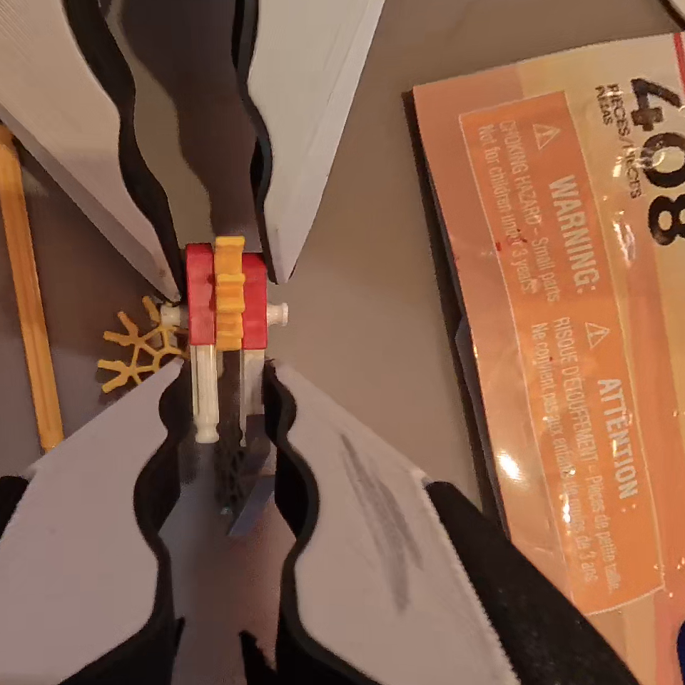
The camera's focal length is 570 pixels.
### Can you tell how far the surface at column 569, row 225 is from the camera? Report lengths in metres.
0.185

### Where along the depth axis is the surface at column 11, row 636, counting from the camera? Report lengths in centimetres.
5.9

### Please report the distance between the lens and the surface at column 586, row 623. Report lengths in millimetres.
75

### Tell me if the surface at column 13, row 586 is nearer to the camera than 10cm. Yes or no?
Yes

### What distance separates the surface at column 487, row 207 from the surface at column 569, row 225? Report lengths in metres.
0.024

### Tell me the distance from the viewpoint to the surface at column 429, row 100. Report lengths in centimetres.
18.1

